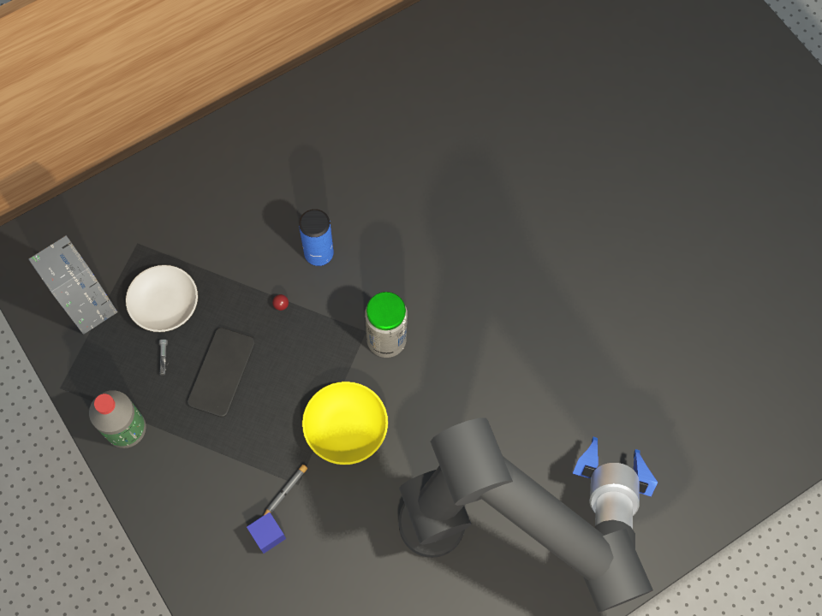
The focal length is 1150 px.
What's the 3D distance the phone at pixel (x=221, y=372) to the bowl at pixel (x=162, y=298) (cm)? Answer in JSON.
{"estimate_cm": 18}

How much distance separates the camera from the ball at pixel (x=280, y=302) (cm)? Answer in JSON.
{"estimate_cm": 201}

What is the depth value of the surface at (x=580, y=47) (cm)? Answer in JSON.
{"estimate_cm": 224}

